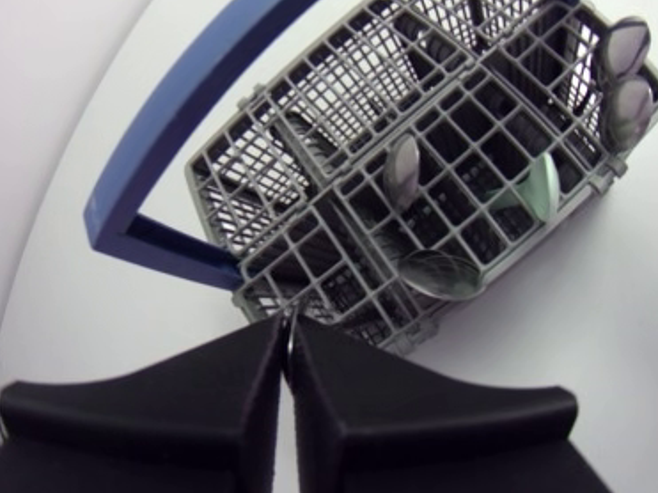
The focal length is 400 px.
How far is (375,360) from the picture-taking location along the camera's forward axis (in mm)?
75

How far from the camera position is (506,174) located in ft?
0.52

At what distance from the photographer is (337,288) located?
7.02 inches

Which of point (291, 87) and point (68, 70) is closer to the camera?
point (291, 87)

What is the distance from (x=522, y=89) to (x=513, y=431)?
0.522 ft

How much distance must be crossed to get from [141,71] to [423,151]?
1.484 ft

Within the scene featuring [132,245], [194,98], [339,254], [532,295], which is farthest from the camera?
[532,295]

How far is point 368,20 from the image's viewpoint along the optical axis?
0.19 m

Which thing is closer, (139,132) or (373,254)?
(139,132)

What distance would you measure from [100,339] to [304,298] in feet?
1.16

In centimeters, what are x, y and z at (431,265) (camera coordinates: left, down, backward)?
(-4.0, 0.7, -15.1)

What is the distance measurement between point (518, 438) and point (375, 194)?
5.35 inches

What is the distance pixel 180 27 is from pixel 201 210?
0.37 m

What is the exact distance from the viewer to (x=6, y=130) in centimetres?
42.4

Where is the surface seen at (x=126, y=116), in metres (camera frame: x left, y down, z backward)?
(0.257, -0.166, -0.449)

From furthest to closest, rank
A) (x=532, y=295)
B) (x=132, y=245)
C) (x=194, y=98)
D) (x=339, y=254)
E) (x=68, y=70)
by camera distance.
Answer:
1. (x=68, y=70)
2. (x=532, y=295)
3. (x=339, y=254)
4. (x=132, y=245)
5. (x=194, y=98)

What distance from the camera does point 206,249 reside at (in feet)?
0.56

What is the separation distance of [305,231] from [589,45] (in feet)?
0.51

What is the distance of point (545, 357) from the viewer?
230mm

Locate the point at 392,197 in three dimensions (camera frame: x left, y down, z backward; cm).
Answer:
(-2.5, -1.9, -15.6)

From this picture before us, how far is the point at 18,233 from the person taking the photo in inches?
20.36

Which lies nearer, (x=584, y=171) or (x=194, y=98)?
(x=194, y=98)

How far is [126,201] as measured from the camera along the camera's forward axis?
107 millimetres
